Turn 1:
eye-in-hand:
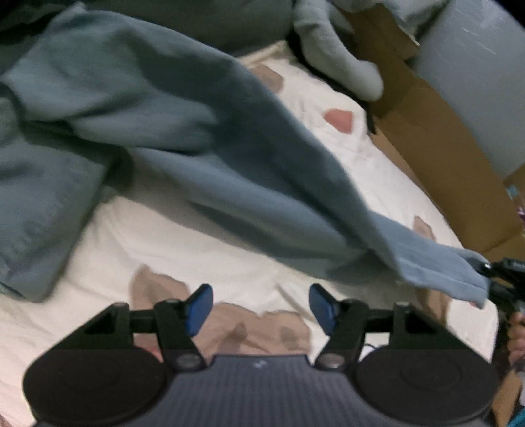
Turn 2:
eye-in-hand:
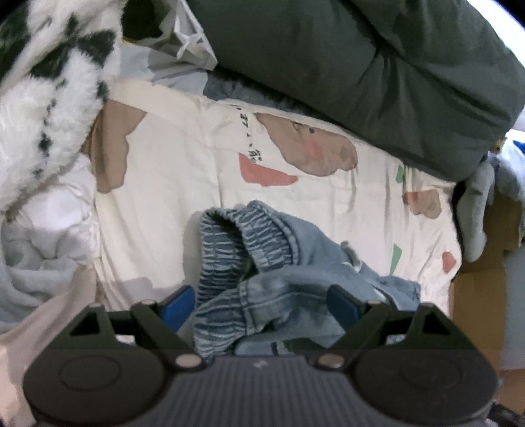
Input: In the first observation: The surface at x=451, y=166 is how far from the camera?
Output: It's about 505 millimeters away.
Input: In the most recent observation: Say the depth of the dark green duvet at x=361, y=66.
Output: Looks like 275 millimeters.
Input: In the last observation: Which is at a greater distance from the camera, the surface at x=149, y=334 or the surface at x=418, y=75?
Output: The surface at x=418, y=75 is more distant.
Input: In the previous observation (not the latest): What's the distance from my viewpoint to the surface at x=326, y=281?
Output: Maybe 314 millimeters.
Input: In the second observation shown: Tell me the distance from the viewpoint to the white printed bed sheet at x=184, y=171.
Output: Roughly 239 millimeters from the viewpoint.
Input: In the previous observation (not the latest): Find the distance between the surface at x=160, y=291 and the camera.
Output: It's about 234 millimeters away.
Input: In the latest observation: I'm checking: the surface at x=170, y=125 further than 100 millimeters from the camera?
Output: yes
